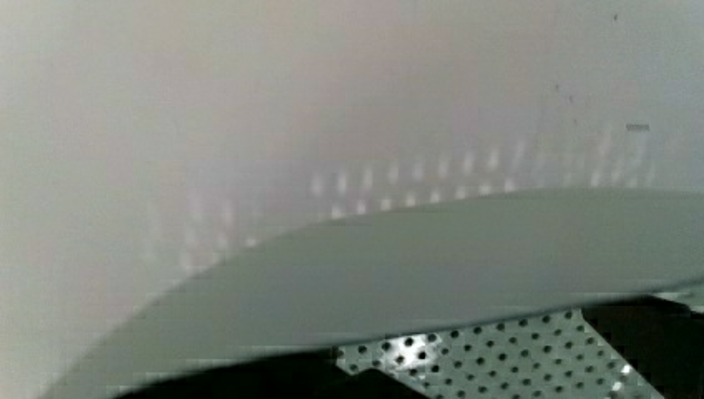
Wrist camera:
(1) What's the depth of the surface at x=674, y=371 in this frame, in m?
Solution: Roughly 0.125 m
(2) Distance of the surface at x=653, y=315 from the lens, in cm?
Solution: Roughly 13.6 cm
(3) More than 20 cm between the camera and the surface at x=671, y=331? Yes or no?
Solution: No
